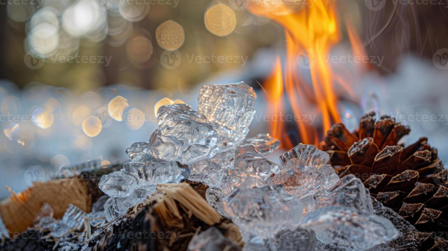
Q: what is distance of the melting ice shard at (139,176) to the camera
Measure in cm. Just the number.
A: 19.6
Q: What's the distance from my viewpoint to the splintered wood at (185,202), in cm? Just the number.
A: 15.8
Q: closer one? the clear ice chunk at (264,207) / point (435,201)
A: clear ice chunk at (264,207)
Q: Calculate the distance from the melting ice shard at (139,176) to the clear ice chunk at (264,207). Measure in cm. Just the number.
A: 9.0
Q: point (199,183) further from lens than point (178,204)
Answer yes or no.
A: yes
